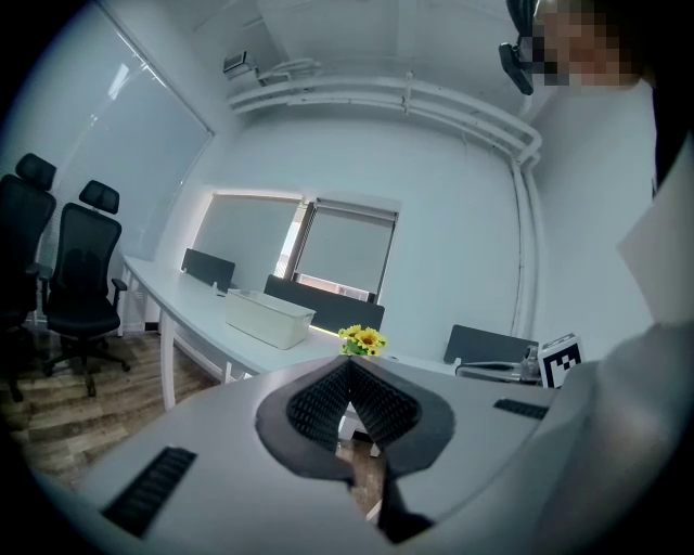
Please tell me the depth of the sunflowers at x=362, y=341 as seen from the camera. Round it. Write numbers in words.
Fifty-two centimetres.
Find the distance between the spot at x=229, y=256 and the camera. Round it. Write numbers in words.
One hundred thirty-five centimetres.
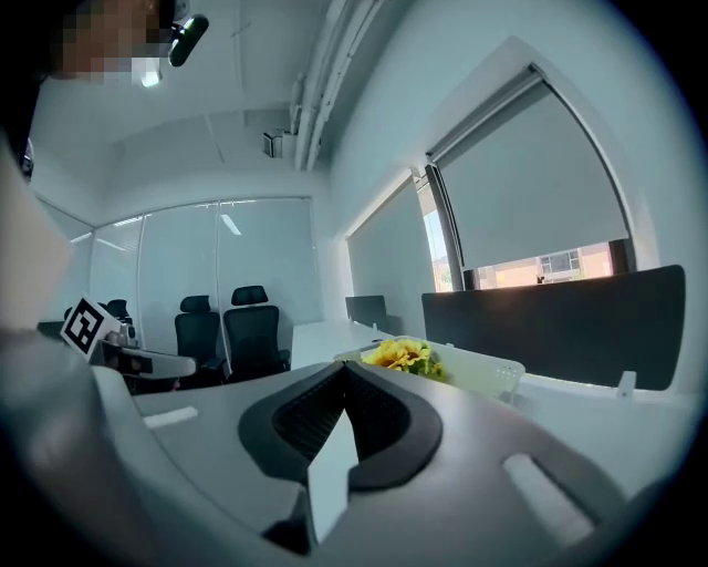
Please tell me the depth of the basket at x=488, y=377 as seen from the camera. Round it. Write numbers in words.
Twenty-four centimetres.
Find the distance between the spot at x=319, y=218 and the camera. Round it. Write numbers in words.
Two hundred one centimetres.
